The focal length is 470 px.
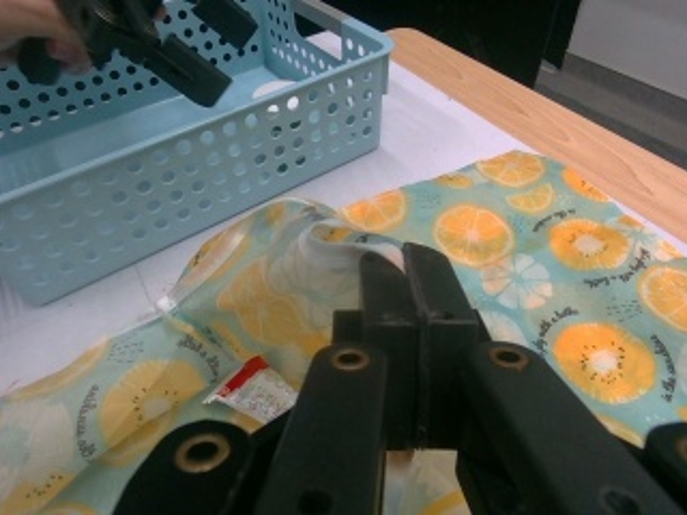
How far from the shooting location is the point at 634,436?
0.21 meters

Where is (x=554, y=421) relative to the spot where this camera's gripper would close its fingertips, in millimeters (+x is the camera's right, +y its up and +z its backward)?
(14, -14, 54)

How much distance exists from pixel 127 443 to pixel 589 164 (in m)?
0.38

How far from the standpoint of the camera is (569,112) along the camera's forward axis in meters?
0.43

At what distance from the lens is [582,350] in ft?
0.78

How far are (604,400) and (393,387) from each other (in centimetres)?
18.9

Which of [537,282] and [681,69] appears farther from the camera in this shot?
[681,69]

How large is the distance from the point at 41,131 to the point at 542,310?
1.383ft

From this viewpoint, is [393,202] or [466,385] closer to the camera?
[466,385]

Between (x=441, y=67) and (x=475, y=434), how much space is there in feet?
1.63

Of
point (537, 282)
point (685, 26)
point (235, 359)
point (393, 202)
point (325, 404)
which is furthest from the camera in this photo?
point (685, 26)

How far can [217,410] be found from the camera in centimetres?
21.8

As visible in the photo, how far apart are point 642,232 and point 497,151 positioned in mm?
126

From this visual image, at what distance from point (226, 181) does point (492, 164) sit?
0.19 meters

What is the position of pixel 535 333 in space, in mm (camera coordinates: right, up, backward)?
(104, -41, -248)

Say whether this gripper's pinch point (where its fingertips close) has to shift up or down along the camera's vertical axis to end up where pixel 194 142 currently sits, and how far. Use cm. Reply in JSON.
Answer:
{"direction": "up", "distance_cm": 7.3}

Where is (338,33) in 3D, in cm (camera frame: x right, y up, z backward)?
(-0.4, 17.4, -36.0)

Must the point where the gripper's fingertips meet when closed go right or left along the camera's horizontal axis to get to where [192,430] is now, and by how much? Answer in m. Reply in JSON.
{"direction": "left", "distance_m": 0.032}

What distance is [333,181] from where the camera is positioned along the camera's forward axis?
1.153 ft

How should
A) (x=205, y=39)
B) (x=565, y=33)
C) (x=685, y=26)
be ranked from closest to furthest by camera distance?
(x=205, y=39), (x=685, y=26), (x=565, y=33)

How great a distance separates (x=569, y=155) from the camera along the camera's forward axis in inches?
15.15

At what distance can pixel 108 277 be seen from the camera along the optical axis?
30.3cm

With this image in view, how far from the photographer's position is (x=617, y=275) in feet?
0.85

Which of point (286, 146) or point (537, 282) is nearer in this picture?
point (537, 282)

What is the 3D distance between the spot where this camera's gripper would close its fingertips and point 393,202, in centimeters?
20.8

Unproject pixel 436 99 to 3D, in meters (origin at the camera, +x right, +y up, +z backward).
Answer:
(0.085, 0.144, -0.422)

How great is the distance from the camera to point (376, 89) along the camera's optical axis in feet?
1.08
